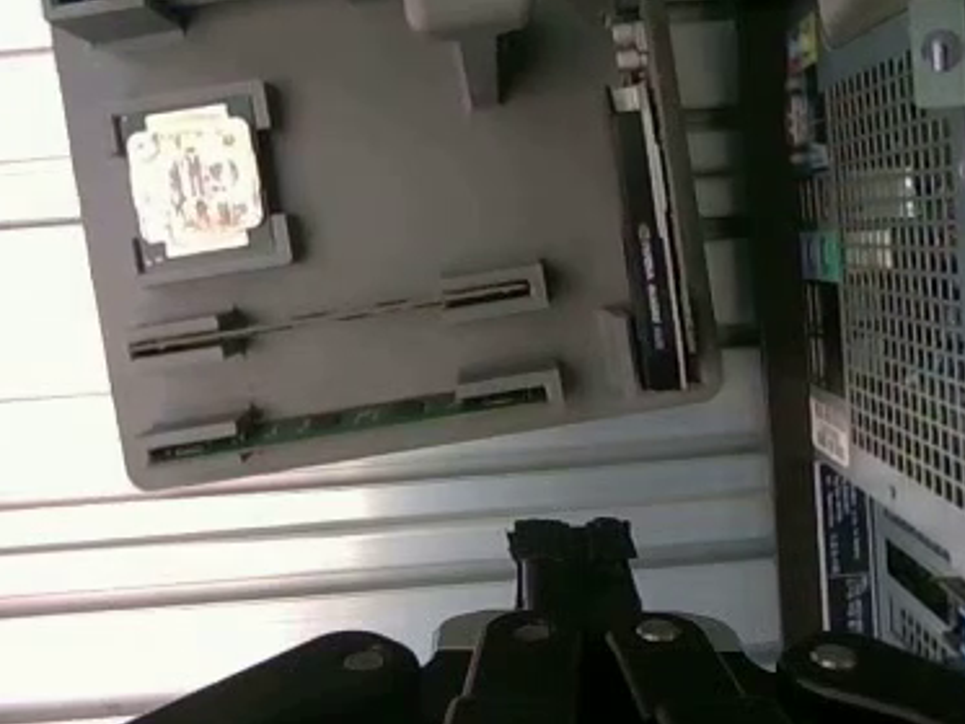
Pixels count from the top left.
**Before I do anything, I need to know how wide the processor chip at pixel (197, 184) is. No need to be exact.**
The span of the processor chip at pixel (197, 184) from edge to edge is 0.04 m.

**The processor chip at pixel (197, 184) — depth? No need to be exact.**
Looking through the camera, the processor chip at pixel (197, 184) is about 0.35 m away.

